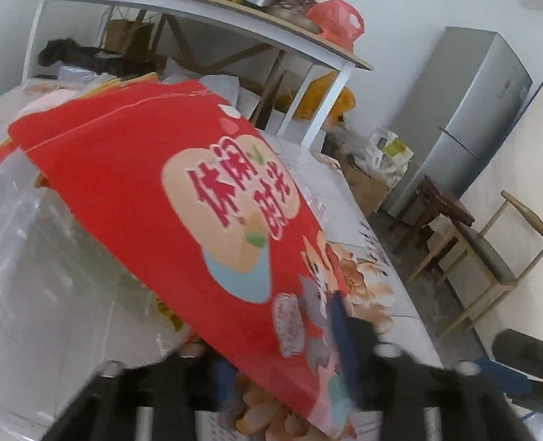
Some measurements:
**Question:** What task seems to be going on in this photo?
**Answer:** Handling a piece of cloth

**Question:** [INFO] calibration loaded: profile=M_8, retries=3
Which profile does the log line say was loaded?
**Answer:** M_8

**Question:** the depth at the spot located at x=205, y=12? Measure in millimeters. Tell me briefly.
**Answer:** Roughly 555 mm from the viewpoint.

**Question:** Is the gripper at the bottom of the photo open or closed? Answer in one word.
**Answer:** Closed

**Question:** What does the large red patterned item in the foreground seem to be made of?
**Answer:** It seems to be made of printed fabric.

